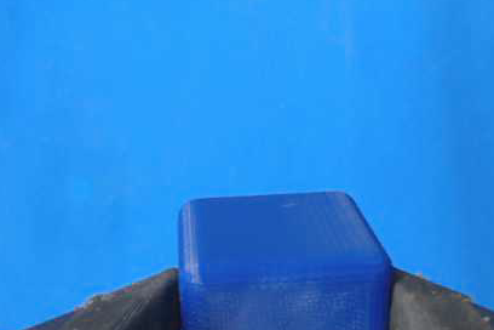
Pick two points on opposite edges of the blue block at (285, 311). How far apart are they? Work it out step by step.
Physical size ≈ 3.6 cm
Edges: (181, 318), (388, 306)
Apparent size = √((388 - 181)² + (318 - 306)²) = 207 px
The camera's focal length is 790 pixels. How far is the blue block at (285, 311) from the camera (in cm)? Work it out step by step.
Distance = focal length · physical size / apparent size = 790 · 3.6 / 207 = 13.7 cm
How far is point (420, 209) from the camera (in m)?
0.430
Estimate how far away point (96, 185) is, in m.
0.393
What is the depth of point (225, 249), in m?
0.140
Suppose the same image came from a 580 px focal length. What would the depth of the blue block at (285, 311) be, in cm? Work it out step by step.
Distance = focal length · physical size / apparent size = 580 · 3.6 / 207 = 10.1 cm
